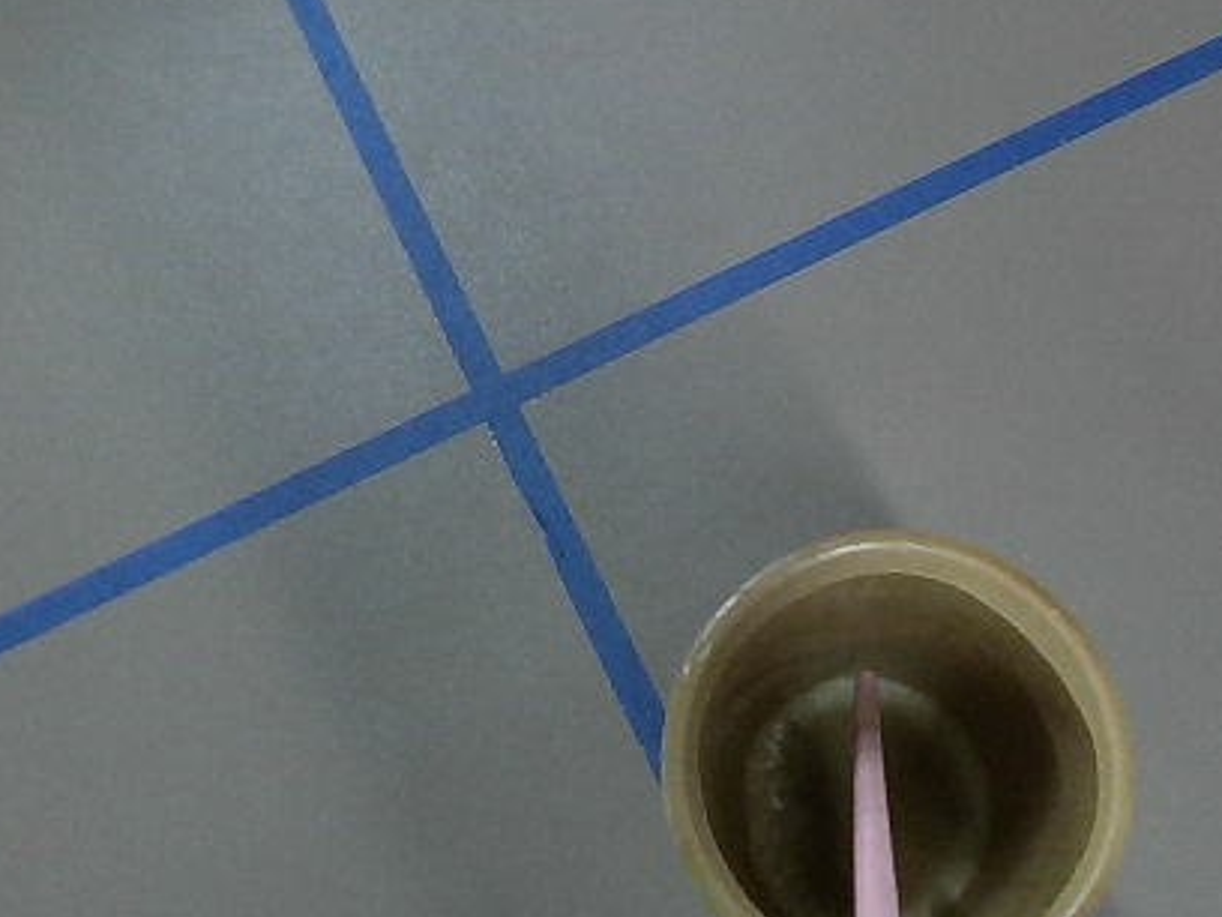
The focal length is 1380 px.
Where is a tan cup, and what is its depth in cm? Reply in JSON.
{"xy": [1058, 735], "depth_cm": 27.0}
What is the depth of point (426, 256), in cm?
39.7
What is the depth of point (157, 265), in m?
0.397
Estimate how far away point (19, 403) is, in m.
0.388
